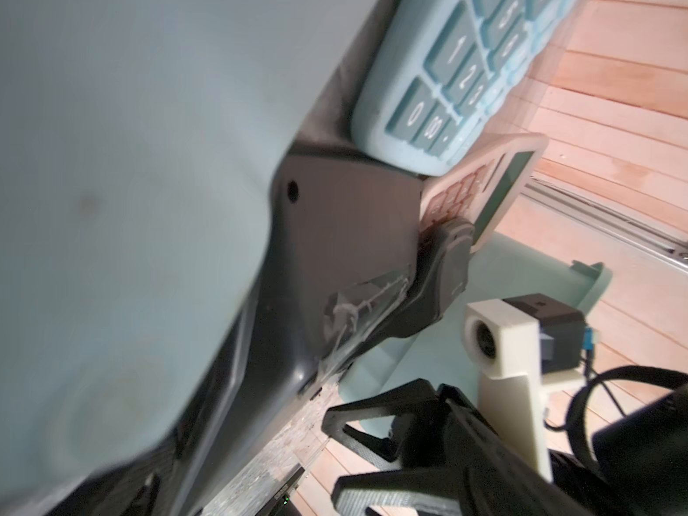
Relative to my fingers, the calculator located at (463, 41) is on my right.
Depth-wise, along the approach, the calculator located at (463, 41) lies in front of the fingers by 3.3 centimeters.
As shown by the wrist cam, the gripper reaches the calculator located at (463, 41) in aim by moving up.
